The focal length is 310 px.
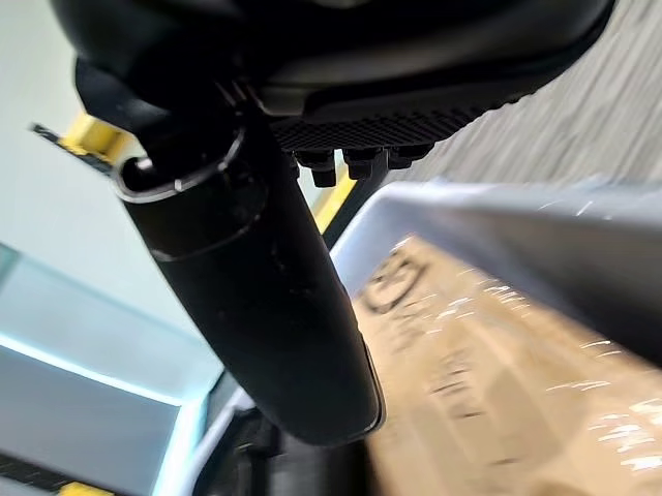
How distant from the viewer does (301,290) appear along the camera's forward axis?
0.190 feet

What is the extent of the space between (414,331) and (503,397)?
7.6 centimetres

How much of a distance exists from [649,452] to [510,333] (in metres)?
0.066

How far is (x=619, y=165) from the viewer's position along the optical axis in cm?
61.8

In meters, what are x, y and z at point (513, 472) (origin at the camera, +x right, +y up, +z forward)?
(0.071, -0.084, 0.122)

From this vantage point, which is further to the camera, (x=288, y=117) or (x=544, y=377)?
(x=544, y=377)

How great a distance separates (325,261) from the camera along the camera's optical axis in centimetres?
6.2

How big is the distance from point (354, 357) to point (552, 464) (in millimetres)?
102

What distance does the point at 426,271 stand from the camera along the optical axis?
0.238 m

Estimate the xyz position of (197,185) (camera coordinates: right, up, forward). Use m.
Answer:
(-0.020, 0.011, 0.047)

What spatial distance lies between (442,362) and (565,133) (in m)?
0.844

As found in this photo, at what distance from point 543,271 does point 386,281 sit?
0.115 meters

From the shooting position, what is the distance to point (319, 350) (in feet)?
0.212

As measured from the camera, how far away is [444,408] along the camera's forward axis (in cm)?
16.3

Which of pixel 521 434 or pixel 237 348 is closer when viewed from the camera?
pixel 237 348

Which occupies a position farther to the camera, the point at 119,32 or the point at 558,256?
the point at 558,256

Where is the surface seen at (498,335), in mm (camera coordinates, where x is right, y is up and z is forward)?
(87, -41, 164)

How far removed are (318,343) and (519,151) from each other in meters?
0.977

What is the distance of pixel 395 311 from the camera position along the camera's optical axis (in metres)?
0.242

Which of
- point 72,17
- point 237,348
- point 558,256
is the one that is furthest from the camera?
point 558,256

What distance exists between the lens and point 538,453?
0.391ft

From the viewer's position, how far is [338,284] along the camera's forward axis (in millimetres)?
66

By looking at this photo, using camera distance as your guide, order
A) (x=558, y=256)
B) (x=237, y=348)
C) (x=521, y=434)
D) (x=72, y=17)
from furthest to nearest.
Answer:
(x=558, y=256), (x=521, y=434), (x=237, y=348), (x=72, y=17)
